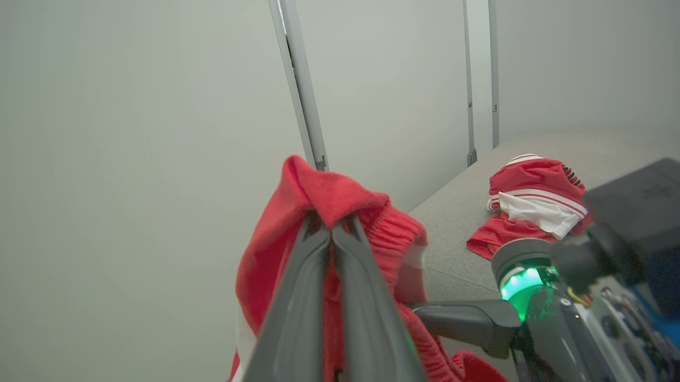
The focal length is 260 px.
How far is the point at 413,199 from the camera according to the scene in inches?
45.63

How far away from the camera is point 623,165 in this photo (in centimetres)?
60.9

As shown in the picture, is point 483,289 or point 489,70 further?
point 489,70

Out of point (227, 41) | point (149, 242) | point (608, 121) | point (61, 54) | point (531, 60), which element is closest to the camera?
point (61, 54)

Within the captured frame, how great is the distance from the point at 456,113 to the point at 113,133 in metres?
1.387

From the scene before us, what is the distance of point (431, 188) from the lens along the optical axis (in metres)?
1.258

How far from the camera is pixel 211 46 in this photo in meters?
0.528

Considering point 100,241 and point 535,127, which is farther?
point 535,127

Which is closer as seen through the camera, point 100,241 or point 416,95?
point 100,241

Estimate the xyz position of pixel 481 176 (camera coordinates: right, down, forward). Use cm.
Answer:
(40.5, -1.6, 74.0)

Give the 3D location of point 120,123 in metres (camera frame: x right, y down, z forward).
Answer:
(-0.383, -0.103, 0.438)

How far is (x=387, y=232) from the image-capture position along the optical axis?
0.336ft

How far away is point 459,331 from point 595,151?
0.920m

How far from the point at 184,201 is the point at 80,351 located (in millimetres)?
310

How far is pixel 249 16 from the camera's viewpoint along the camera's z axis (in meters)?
0.573

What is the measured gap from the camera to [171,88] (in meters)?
0.488

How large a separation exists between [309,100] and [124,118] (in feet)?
1.381

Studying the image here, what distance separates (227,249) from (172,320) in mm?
175

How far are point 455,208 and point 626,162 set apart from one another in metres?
0.471

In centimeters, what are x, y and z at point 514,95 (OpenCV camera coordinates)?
(81.6, -40.8, 119.7)

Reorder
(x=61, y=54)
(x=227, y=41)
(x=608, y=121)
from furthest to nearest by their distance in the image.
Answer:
(x=608, y=121) > (x=227, y=41) > (x=61, y=54)

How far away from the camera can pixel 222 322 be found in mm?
601

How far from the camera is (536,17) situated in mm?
1014
